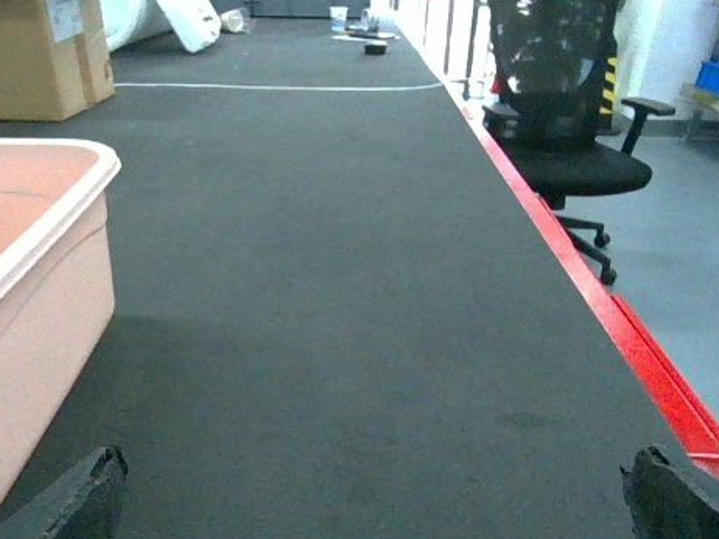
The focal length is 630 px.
(1) Tell me the distance between the camera and the point at (329, 522). (Unit: centimetres) Leave out the unit.
Solution: 35.0
(2) Measure the point at (659, 394) to the point at (280, 383), straight line. (Unit: centimetres) Leave out the unit.
Solution: 28.6
(3) Of the point at (80, 496) and the point at (438, 415), is the latter farther from the camera?
Solution: yep
(4) Along the viewing direction, how far away is the point at (526, 257)? (Unit: centimetres) Leave out the unit.
Solution: 69.6
(5) Ranking the point at (659, 394) and the point at (652, 489) by distance from the camera, which comes out farther?
Solution: point at (659, 394)
(6) Calculate the distance from the point at (526, 257) to the point at (329, 522). (Unit: centimetres) Leave out the unit.
Solution: 42.9
(7) Along the viewing direction, how far away is the point at (280, 383)? (Unit: centimetres) Leave out the unit.
Solution: 46.6
